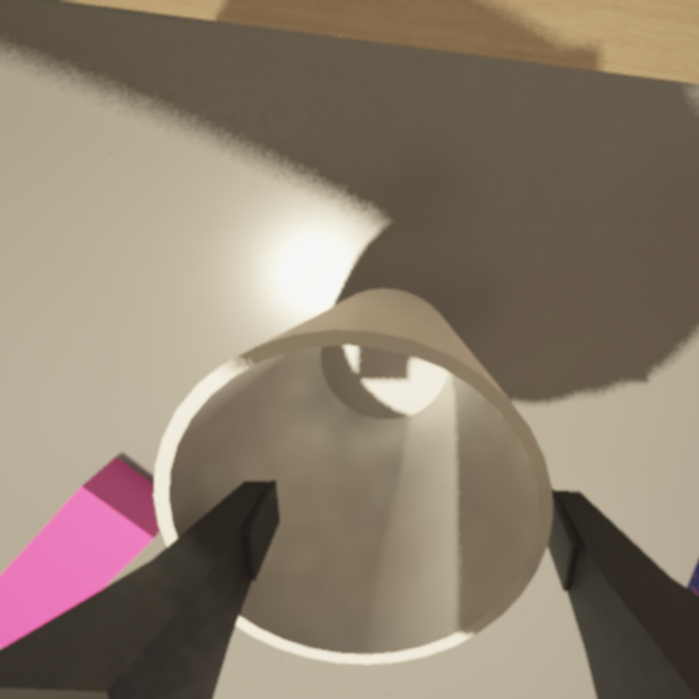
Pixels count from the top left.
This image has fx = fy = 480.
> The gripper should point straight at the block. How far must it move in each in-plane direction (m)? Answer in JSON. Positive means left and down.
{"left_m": 0.15, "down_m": 0.08}
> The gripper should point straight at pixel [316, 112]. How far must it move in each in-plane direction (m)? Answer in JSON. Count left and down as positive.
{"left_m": 0.04, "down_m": -0.10}
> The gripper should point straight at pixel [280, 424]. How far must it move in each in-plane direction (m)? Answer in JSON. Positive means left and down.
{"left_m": 0.04, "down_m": 0.00}
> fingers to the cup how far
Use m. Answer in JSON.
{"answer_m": 0.05}
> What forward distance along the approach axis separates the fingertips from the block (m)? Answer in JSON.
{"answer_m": 0.06}
